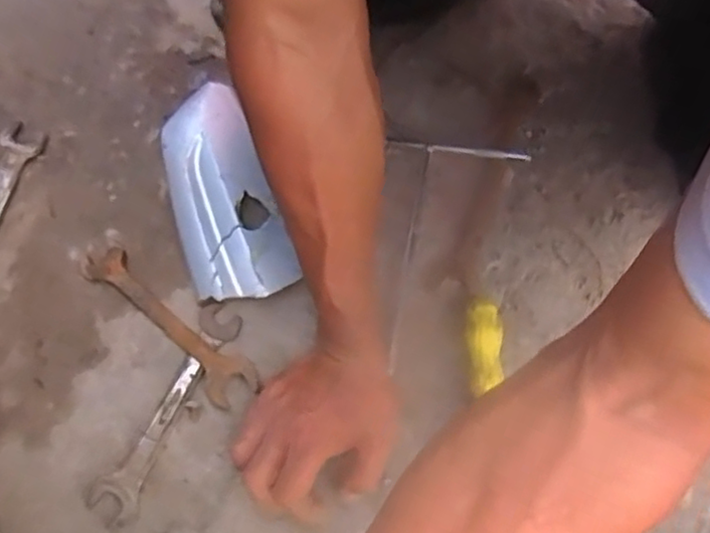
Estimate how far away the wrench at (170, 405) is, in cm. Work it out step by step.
Edges: (236, 314), (108, 526)
Actual span across the view ≈ 20.3 cm
Span in the image = √((236 − 108)² + (526 − 314)²) = 248 px
Focal length ≈ 650 px
Depth = focal length × actual span ÷ span in the image = 650 × 20.3 ÷ 248 = 53.2 cm
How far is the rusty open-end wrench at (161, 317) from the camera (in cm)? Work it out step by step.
Edges: (110, 248), (253, 391)
Actual span across the view ≈ 17.4 cm
Span in the image = √((253 − 110)² + (391 − 248)²) = 202 px
Depth = focal length × actual span ÷ span in the image = 650 × 17.4 ÷ 202 = 56.0 cm
